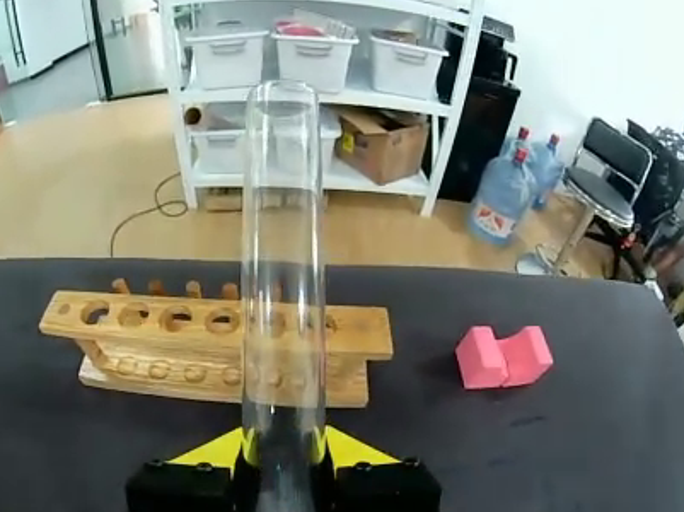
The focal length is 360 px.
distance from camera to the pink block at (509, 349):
30.3 cm
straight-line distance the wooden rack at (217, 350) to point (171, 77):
132.7 cm
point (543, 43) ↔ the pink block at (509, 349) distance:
201.1 cm
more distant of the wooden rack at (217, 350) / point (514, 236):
point (514, 236)
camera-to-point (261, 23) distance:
144.0 cm
